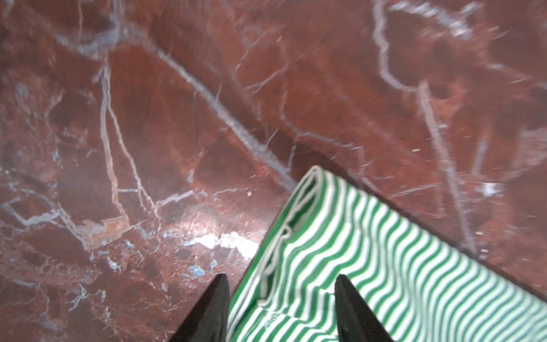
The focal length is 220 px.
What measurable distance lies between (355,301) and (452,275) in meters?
0.143

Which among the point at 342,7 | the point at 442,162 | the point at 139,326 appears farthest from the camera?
the point at 139,326

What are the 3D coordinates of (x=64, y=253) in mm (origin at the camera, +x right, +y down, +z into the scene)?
(-140, 52, 157)

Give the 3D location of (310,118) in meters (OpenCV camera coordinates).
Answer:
(0.024, -0.032, 0.140)

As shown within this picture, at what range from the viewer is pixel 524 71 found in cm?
13.5

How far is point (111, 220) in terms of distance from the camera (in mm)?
152

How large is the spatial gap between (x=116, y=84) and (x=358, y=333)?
6.54 inches

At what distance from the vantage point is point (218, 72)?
0.133 metres

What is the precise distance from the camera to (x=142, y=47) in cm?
13.0

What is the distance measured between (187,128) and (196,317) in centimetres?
10.1

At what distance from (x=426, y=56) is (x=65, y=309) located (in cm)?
29.4

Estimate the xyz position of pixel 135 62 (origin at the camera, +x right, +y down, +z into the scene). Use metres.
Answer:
(-0.081, -0.060, 0.132)

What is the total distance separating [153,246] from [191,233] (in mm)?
27

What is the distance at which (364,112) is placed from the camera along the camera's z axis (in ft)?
0.458

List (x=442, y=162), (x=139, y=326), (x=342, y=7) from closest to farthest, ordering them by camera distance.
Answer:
(x=342, y=7) → (x=442, y=162) → (x=139, y=326)

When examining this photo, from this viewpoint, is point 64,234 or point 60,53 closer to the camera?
point 60,53

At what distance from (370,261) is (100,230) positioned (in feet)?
0.607

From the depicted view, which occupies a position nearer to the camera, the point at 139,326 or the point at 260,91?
the point at 260,91

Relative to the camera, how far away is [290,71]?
0.439ft

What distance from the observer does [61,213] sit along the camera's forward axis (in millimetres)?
151

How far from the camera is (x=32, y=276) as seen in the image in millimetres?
160

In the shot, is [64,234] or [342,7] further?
[64,234]

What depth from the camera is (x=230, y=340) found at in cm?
16.1
